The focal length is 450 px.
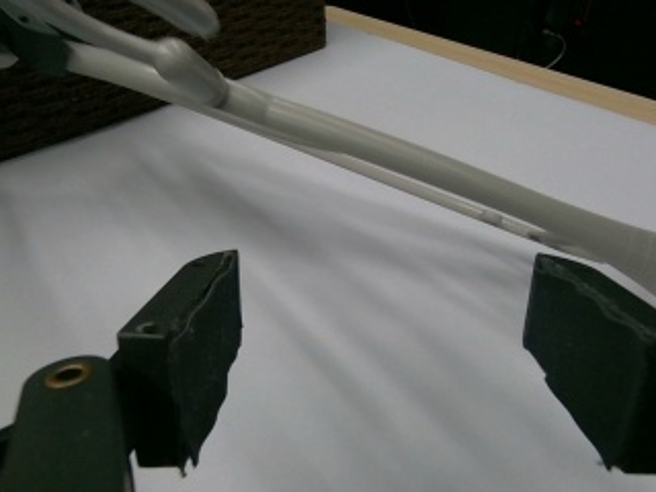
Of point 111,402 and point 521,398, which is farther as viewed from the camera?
point 521,398

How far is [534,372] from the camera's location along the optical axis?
20.1cm

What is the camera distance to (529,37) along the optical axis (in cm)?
148.5

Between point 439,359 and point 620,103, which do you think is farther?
point 620,103

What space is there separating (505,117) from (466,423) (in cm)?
27.7

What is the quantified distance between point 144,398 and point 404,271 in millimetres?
197

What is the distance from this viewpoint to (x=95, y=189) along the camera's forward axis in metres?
0.330

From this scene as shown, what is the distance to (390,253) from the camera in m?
0.264

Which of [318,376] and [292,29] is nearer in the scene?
[318,376]

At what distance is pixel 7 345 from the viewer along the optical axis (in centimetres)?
23.3

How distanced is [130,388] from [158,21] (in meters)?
0.391

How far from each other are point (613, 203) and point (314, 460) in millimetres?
245

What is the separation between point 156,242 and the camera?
0.927 ft

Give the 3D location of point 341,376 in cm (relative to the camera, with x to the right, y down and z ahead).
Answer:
(0.6, 6.0, 20.7)

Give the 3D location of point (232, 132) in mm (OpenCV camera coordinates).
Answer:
(-80, -96, 377)

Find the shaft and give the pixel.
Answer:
(398, 154)

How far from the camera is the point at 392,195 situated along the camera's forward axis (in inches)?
11.92

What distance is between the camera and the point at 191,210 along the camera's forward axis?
0.304 metres
